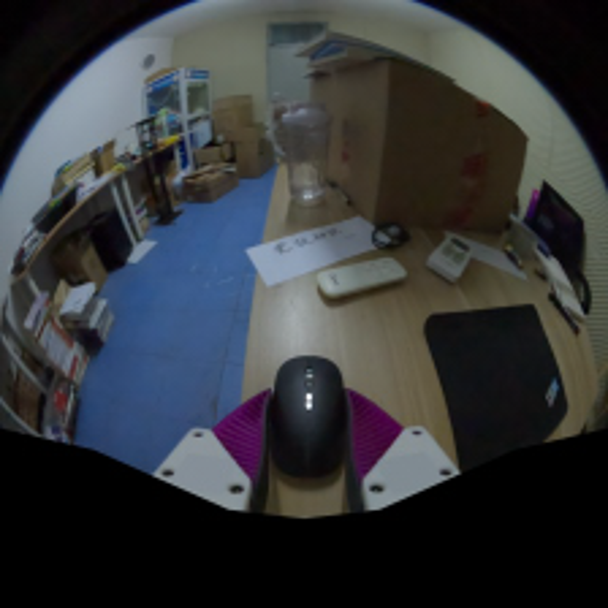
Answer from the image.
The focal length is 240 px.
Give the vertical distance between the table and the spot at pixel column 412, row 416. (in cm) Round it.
Approximately 0 centimeters.

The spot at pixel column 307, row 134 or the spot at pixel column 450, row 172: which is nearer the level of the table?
The spot at pixel column 450, row 172.

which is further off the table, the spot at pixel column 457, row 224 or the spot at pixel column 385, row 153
The spot at pixel column 385, row 153.

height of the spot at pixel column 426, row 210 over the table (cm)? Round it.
Approximately 4 centimeters.

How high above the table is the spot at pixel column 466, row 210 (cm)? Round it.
Approximately 5 centimeters.

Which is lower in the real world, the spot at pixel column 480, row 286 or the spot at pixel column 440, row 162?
The spot at pixel column 480, row 286.

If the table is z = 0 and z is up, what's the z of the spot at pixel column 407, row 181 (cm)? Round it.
Approximately 9 centimeters.

